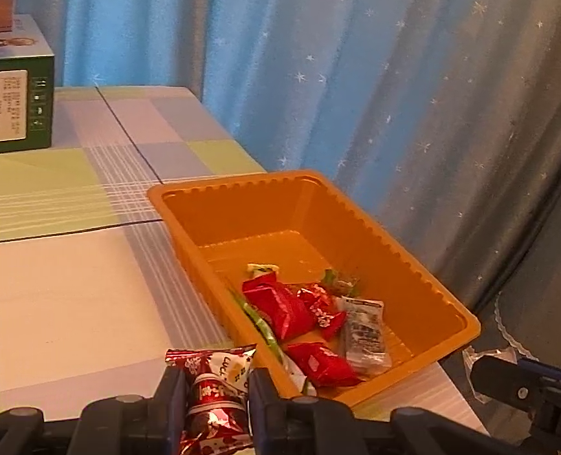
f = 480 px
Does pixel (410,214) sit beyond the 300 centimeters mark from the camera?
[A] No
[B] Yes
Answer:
[A]
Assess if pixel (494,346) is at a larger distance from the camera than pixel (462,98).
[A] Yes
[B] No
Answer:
[A]
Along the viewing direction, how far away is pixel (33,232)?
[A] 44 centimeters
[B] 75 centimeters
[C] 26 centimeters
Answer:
[A]
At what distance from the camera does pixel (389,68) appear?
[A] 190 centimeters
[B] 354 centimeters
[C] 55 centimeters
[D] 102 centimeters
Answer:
[D]
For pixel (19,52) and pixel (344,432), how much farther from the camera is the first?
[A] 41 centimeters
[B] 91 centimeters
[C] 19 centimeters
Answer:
[A]
